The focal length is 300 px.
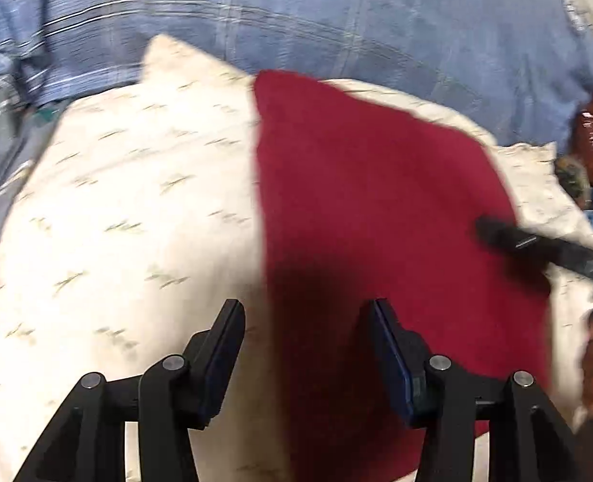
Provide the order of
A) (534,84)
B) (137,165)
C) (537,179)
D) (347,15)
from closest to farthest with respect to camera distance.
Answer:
1. (137,165)
2. (347,15)
3. (534,84)
4. (537,179)

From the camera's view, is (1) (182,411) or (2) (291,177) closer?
(1) (182,411)

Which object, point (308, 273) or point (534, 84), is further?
point (534, 84)

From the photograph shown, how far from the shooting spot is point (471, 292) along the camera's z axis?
0.490 ft

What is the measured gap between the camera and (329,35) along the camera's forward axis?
289 millimetres

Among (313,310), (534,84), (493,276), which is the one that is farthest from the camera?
(534,84)

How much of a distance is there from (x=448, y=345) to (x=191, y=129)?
25.3cm

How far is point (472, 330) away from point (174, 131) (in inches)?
10.56

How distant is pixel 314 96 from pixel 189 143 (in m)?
0.108

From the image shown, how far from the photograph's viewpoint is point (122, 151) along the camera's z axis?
0.205 m

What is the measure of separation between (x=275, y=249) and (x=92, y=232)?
125mm

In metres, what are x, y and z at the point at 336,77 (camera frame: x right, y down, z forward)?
(0.048, -0.202, 0.326)

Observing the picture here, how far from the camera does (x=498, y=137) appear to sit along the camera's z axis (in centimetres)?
40.6

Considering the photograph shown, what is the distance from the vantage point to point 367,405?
116mm

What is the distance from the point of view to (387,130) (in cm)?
19.3

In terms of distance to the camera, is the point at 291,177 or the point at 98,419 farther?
the point at 291,177

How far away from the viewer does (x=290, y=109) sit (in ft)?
0.584

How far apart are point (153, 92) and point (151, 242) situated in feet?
0.625

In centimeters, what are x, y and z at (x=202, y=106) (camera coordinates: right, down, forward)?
(-9.4, -13.1, 26.1)

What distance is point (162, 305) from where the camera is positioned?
0.484 feet

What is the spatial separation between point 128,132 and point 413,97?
35.3 cm

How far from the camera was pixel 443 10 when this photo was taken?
0.909 feet

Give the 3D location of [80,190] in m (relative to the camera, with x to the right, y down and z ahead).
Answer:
(-0.154, -0.034, 0.169)
